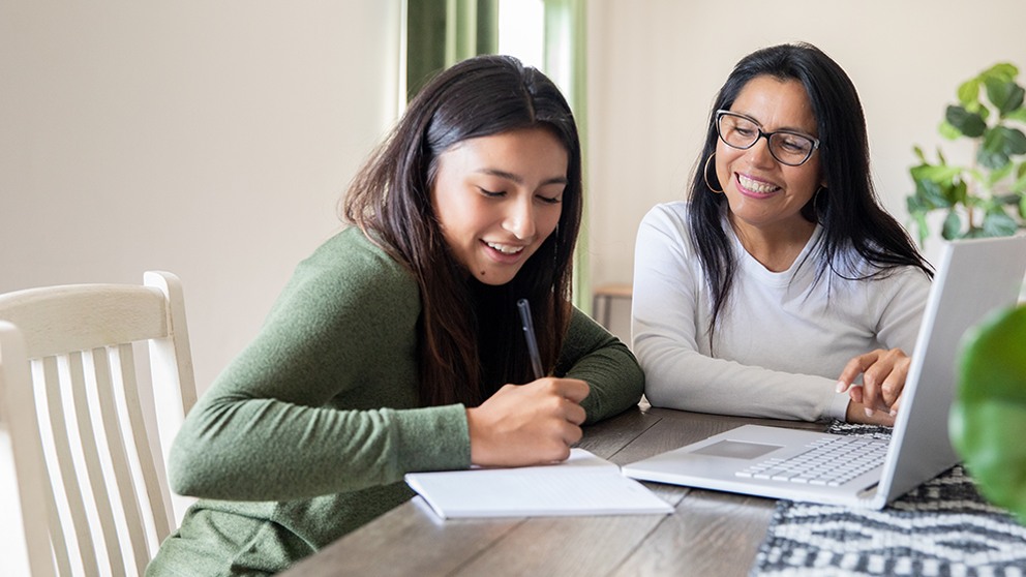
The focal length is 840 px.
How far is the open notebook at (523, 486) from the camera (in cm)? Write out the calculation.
Edge pixels: (410, 487), (639, 482)
Actual size ≈ 20.0 cm
Size in the image = sqrt((639 - 410)^2 + (487 - 482)^2) = 229 px
Depth = focal length * actual size / size in the image = 840 * 20.0 / 229 = 73.4 cm
